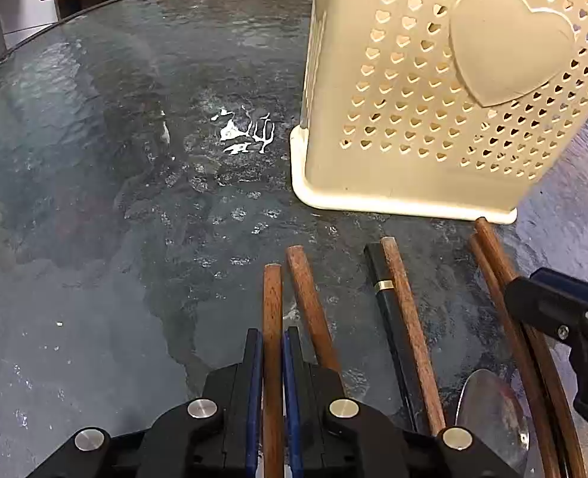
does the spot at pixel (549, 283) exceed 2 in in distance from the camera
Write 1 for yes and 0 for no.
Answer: 1
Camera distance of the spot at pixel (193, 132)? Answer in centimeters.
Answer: approx. 20.0 cm
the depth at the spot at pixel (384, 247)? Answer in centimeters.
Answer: approx. 15.8 cm
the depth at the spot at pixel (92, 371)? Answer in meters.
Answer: approx. 0.116 m
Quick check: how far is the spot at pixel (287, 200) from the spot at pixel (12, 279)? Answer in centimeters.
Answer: approx. 13.8 cm
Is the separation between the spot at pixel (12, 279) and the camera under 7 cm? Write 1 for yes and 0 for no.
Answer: 0
